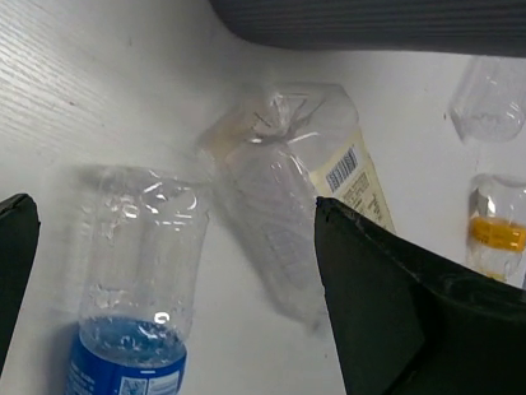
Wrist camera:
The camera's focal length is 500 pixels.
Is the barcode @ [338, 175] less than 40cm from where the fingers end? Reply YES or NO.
YES

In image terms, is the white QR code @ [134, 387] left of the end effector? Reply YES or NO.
YES

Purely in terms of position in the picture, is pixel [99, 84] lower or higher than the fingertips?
higher

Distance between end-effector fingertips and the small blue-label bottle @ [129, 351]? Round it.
14cm

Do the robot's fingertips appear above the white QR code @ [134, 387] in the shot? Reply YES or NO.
YES

